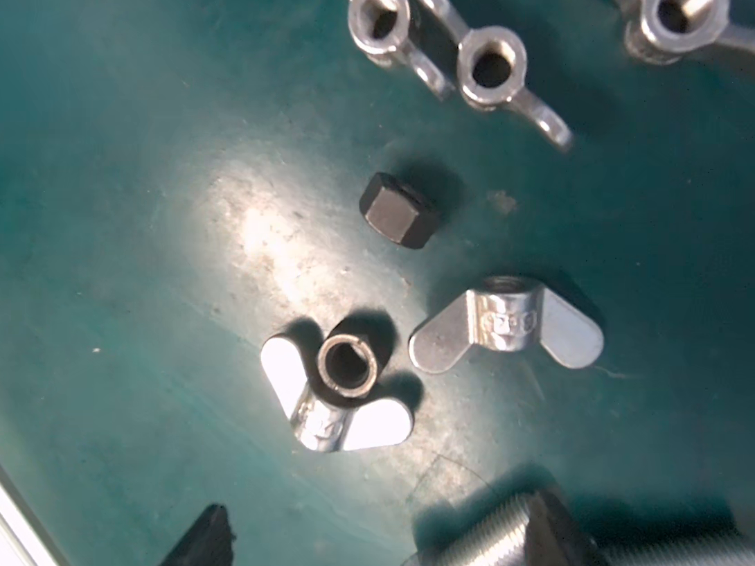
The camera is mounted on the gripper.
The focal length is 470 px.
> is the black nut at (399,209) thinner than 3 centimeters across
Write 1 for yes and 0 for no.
1
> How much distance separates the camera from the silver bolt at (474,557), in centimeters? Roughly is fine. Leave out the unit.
15
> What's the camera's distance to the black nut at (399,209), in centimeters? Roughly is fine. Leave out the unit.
13
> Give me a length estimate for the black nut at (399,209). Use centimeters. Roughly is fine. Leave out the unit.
2
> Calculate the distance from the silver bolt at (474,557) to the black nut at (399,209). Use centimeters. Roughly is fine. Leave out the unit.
10
